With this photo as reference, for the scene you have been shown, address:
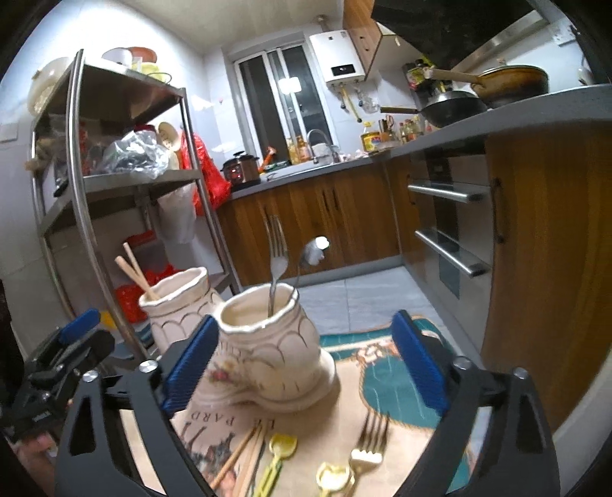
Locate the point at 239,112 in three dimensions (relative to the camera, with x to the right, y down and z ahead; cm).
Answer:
(-63.1, -131.7, 186.3)

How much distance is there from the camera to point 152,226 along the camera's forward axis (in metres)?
0.924

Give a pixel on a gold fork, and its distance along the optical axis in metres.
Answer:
(369,439), 0.151 metres

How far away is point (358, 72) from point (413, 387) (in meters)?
2.147

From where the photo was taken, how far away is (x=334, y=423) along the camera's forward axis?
18.1 cm

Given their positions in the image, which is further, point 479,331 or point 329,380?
point 479,331

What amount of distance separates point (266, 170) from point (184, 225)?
1250 millimetres

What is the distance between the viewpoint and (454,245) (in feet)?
2.264

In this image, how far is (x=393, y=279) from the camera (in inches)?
57.72

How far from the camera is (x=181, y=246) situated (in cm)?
115.5

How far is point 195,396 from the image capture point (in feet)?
0.718

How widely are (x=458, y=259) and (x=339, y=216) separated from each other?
98.9 cm

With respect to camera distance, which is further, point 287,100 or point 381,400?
point 287,100

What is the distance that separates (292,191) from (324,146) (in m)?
0.671

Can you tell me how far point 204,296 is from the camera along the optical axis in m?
0.205

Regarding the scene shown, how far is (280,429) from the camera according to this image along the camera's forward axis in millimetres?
186

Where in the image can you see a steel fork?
(275, 252)

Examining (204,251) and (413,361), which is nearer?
(413,361)

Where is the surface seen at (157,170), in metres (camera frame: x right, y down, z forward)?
(-0.426, -0.233, 0.541)
